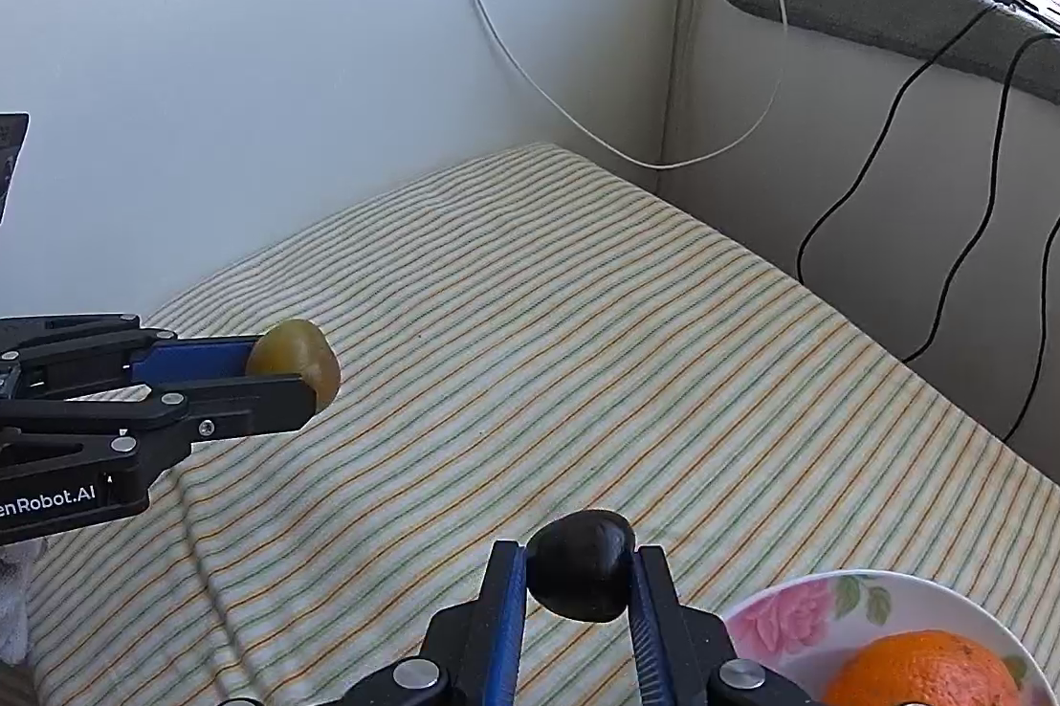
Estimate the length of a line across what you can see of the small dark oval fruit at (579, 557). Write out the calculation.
Physical size ≈ 2.5 cm
Opposite edges: (574, 620), (583, 510)
Size in the image = sqrt((583 - 574)^2 + (620 - 510)^2) = 110 px
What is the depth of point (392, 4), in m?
0.291
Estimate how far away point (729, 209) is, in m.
0.497
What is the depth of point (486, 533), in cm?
22.3
